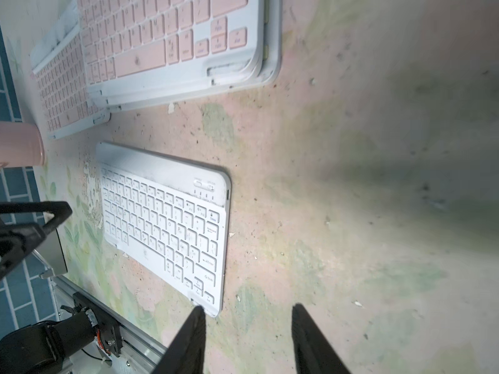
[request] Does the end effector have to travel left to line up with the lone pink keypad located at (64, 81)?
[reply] Yes.
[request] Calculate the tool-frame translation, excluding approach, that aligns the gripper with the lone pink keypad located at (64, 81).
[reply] Left 0.298 m, then up 0.088 m.
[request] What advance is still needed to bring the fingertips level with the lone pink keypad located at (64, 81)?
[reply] 0.323 m.
